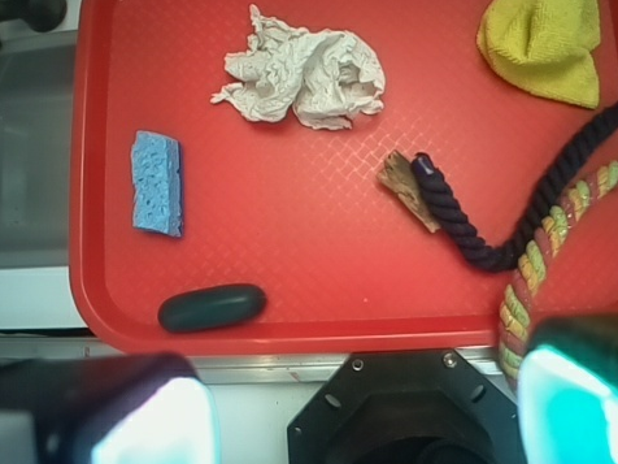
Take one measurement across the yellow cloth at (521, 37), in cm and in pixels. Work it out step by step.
Actual span ≈ 8.7 cm
Edge pixels: (477, 37), (600, 37)
Apparent span = 600 − 477 = 123 px
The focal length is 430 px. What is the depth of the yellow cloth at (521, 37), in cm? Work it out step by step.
Depth = focal length × actual span ÷ apparent span = 430 × 8.7 ÷ 123 = 30.4 cm
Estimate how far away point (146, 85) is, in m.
0.307
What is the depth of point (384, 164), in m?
0.298
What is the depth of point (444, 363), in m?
0.272
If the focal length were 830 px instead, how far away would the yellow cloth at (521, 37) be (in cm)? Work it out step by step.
Depth = focal length × actual span ÷ apparent span = 830 × 8.7 ÷ 123 = 58.7 cm
